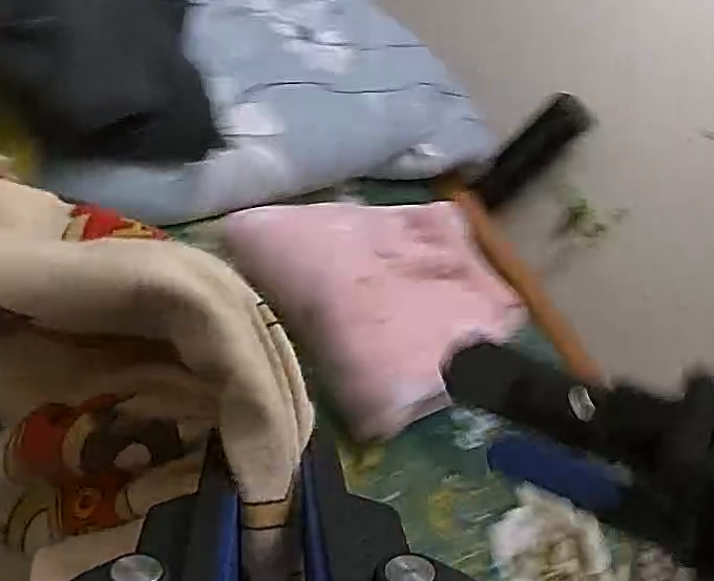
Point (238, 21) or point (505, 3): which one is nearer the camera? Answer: point (238, 21)
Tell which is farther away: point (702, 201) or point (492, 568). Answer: point (702, 201)
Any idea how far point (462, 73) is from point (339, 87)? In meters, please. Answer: around 1.50 m
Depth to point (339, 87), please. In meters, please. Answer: around 0.72 m
